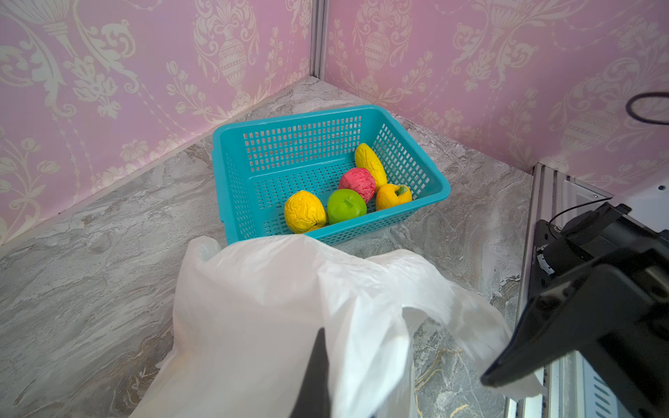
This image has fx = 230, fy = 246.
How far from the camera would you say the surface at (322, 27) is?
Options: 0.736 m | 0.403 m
0.736 m

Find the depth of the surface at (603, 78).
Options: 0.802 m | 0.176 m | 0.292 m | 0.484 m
0.484 m

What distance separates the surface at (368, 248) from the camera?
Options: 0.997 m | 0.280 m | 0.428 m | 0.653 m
0.428 m

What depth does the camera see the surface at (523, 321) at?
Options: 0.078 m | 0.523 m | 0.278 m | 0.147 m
0.147 m

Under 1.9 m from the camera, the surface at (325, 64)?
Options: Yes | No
Yes

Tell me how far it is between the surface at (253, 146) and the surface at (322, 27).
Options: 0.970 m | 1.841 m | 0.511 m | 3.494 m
0.511 m

